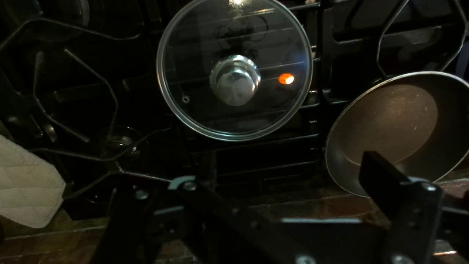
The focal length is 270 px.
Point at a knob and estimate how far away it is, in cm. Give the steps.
Pixel: (235, 75)
Opposite edges: (222, 101), (247, 57)
Size in the image = √((247 − 222)² + (101 − 57)²) = 51 px
True size ≈ 6.0 cm
Depth = focal length × true size ÷ size in the image = 270 × 6.0 ÷ 51 = 31.8 cm
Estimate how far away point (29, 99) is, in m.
0.378
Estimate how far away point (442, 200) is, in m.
0.107
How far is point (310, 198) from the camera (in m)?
0.544
